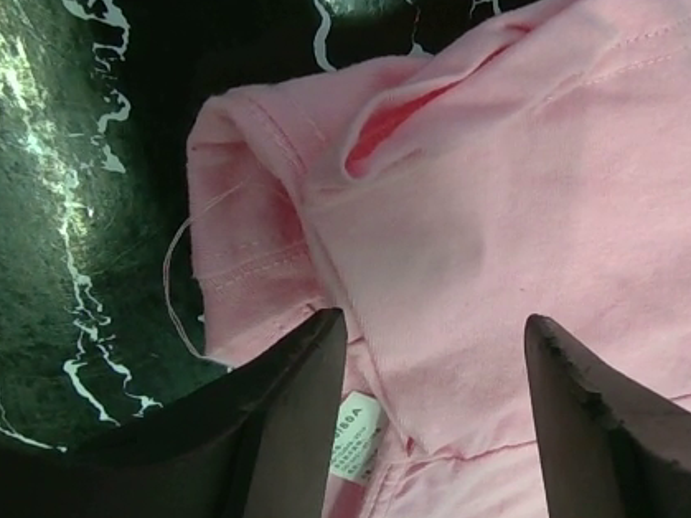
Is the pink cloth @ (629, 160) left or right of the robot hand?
I'd say right.
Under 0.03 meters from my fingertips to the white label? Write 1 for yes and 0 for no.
0
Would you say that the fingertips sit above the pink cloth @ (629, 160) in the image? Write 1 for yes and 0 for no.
0.
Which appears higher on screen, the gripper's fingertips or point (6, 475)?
The gripper's fingertips are higher in the camera image.
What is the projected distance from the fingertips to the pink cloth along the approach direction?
Approximately 0.041 meters.
